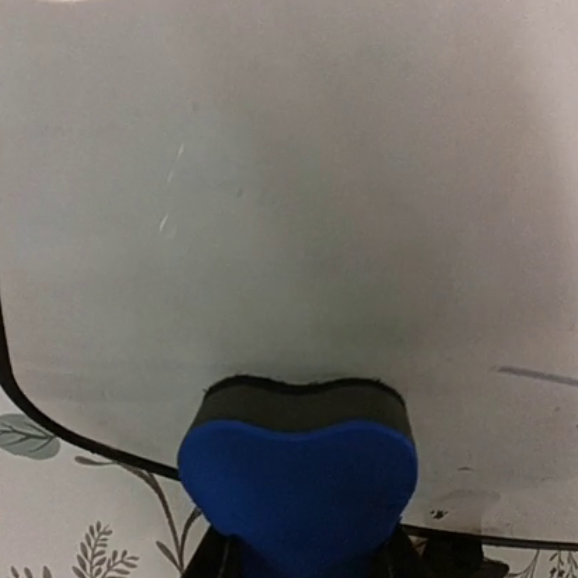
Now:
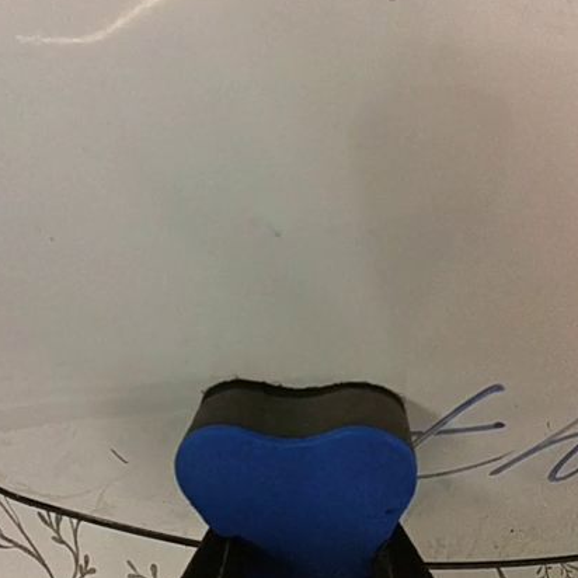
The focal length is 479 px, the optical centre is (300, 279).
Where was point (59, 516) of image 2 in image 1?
hidden
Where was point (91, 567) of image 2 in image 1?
hidden
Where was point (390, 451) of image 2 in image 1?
on the gripper
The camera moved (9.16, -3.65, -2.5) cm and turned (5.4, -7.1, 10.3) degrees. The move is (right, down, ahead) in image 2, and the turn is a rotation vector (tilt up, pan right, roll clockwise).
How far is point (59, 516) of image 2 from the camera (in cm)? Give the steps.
Match in image 1: hidden, so can't triangulate
Depth: about 16.0 cm
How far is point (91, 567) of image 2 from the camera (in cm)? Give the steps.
Match in image 1: hidden, so can't triangulate
Depth: about 15.7 cm
